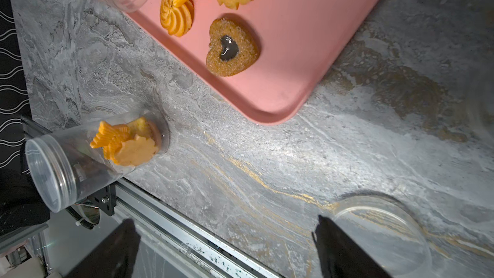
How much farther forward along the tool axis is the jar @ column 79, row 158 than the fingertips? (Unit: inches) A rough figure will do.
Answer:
Still 3 in.
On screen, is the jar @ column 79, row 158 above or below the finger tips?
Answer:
The jar @ column 79, row 158 appears above the finger tips in the camera image.
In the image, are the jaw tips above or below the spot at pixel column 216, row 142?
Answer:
The jaw tips appear below the spot at pixel column 216, row 142 in the image.
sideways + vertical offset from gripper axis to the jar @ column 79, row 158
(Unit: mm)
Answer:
Shift 137 mm to the left and 32 mm down.
